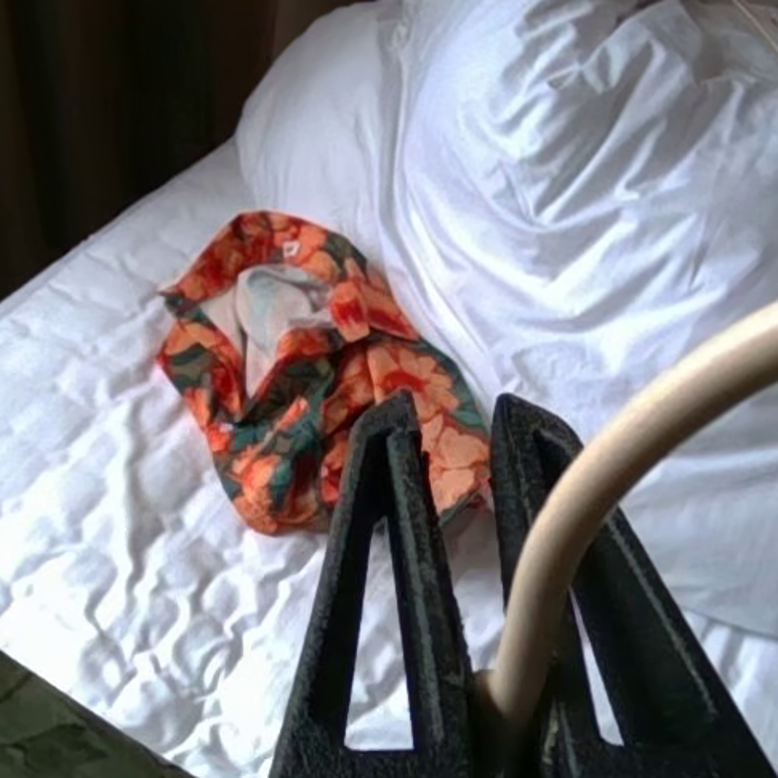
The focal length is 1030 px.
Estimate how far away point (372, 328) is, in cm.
97.6
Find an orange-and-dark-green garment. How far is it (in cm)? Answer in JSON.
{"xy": [300, 370], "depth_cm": 93.6}
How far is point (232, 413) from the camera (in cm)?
100.1
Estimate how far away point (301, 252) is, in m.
1.073
